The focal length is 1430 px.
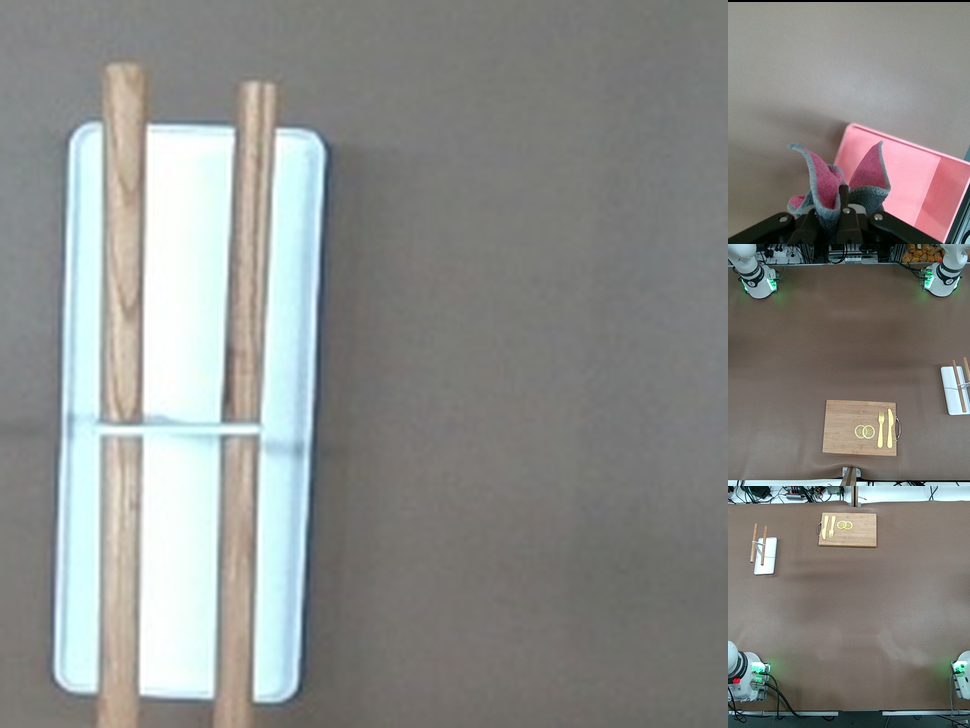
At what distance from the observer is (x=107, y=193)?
18.77 inches

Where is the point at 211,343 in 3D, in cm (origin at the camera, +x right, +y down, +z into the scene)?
(-6.3, -0.7, 58.3)

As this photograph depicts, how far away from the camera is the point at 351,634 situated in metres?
0.61

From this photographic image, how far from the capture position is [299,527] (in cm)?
60.4

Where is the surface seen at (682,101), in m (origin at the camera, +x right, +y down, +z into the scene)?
(0.129, -0.106, 0.622)

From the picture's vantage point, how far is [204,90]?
609 millimetres

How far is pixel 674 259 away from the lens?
622mm

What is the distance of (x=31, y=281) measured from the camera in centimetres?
60.3

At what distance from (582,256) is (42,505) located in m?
0.25

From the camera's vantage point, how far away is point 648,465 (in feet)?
2.04

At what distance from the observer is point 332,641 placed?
2.003 feet

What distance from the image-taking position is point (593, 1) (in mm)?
620

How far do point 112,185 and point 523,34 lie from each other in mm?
218

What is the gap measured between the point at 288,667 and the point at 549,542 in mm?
124

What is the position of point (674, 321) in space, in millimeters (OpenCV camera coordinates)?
(128, -16, 622)
